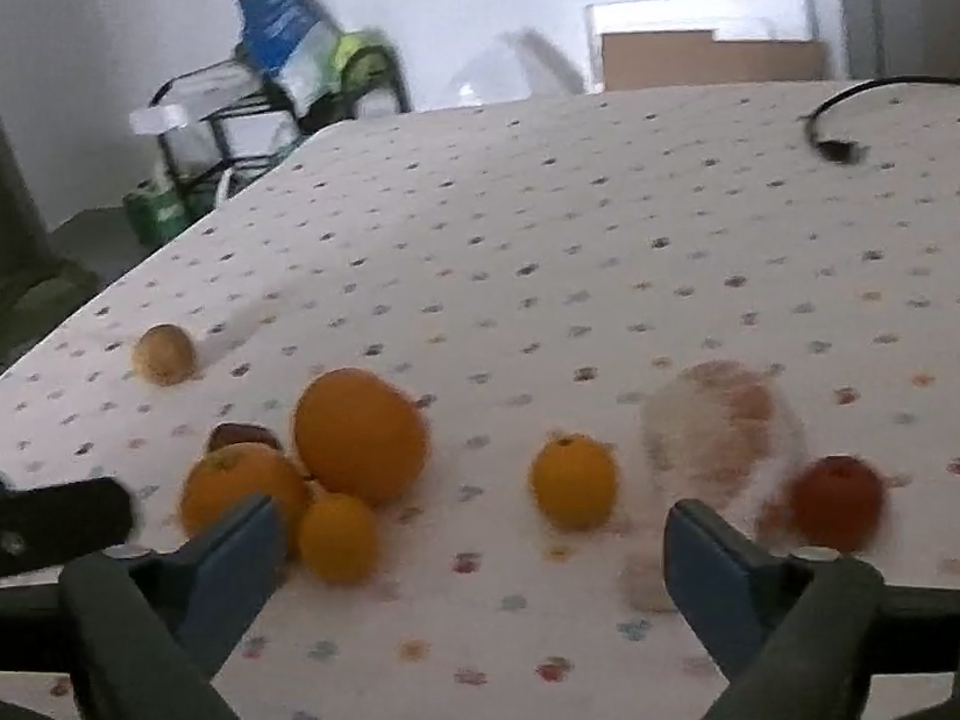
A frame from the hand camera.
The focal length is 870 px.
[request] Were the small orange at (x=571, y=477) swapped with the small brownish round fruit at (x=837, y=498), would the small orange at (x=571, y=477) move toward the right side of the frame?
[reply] yes
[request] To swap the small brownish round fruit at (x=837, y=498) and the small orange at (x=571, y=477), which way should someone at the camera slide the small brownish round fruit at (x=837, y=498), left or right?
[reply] left
